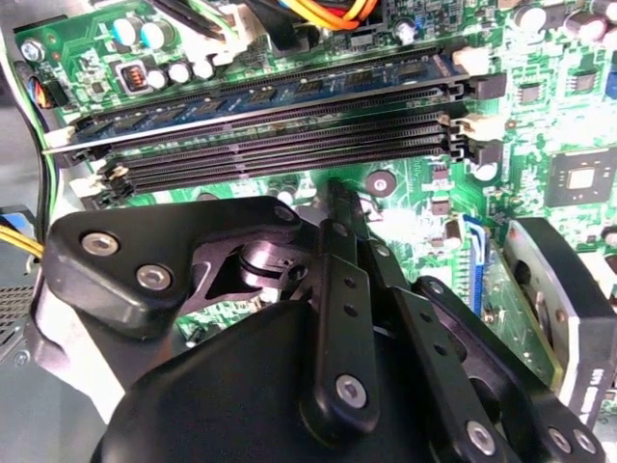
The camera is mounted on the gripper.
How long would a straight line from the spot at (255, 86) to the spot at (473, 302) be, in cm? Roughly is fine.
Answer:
13 cm
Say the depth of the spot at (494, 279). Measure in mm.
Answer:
140 mm
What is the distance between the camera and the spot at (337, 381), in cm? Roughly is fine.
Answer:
6 cm
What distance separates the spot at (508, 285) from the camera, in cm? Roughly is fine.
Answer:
12 cm
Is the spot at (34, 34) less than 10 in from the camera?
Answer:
yes
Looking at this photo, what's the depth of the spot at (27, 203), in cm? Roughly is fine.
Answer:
20 cm
